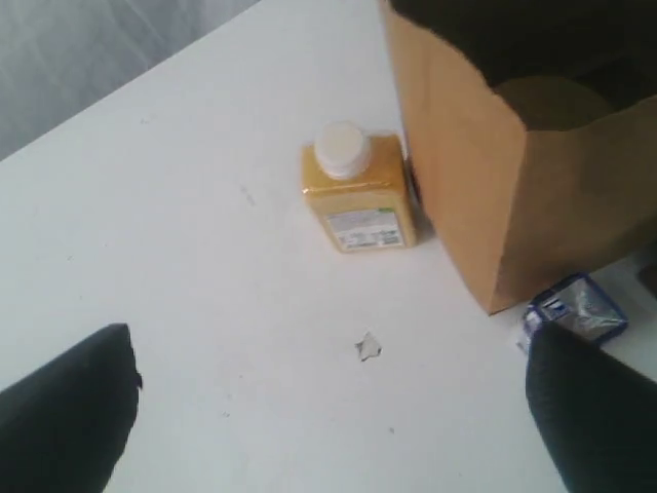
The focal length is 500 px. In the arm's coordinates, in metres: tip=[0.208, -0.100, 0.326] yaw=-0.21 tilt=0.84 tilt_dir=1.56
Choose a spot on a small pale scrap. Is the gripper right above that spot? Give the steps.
Small pale scrap: at (366, 348)
Where the gripper would land: (417, 442)
Offset right in the picture ~ -0.039 m
Offset up in the picture ~ 0.076 m
Picture right, in the arm's axes = (cos(yaw), sin(yaw)) = (cos(-0.21), sin(-0.21)) = (0.978, -0.208)
Picture up, in the arm's axes = (-sin(yaw), cos(yaw)) = (0.208, 0.978)
Move = offset right * picture right + offset up * picture up = -0.039 * (0.978, -0.208) + 0.076 * (0.208, 0.978) = (-0.022, 0.082) m
Goal = tip + move = (0.208, -0.100) + (-0.022, 0.082) = (0.186, -0.018) m
Distance to move = sqrt((-0.022)**2 + 0.082**2) = 0.085 m
Lined up (within 0.02 m)? 0.085 >= 0.02, so no
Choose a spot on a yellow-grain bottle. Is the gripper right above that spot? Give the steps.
Yellow-grain bottle: at (354, 190)
Where the gripper would land: (417, 442)
Offset right in the picture ~ -0.026 m
Offset up in the picture ~ 0.165 m
Picture right, in the arm's axes = (cos(yaw), sin(yaw)) = (cos(-0.21), sin(-0.21)) = (0.978, -0.208)
Picture up, in the arm's axes = (-sin(yaw), cos(yaw)) = (0.208, 0.978)
Move = offset right * picture right + offset up * picture up = -0.026 * (0.978, -0.208) + 0.165 * (0.208, 0.978) = (0.009, 0.167) m
Goal = tip + move = (0.208, -0.100) + (0.009, 0.167) = (0.217, 0.067) m
Distance to move = sqrt(0.009**2 + 0.167**2) = 0.167 m
Lined up (within 0.02 m)? 0.167 >= 0.02, so no
